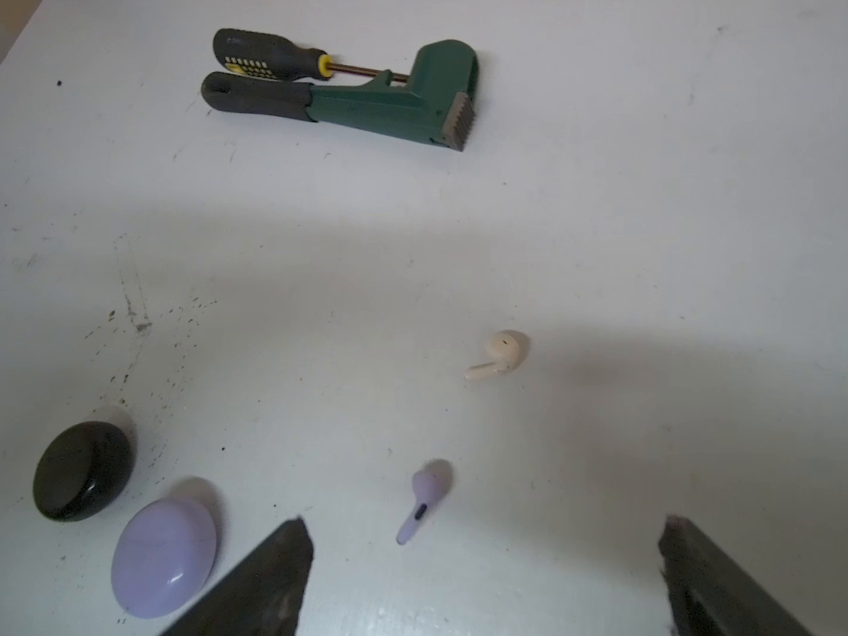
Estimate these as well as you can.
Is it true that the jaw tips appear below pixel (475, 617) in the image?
No.
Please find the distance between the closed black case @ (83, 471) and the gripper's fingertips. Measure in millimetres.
My estimate: 246 millimetres.
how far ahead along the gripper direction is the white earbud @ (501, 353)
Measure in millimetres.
The white earbud @ (501, 353) is 111 millimetres ahead.
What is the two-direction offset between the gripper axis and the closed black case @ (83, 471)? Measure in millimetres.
It's 215 millimetres left and 76 millimetres down.
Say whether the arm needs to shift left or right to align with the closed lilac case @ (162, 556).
Left, I think.
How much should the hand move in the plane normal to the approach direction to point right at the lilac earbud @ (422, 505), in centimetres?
Move 2.8 centimetres left and 6.6 centimetres down.
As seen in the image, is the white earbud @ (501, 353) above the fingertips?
Yes.
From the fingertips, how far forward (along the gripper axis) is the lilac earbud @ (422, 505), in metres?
Around 0.065 metres to go.
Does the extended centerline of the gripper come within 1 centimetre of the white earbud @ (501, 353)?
No
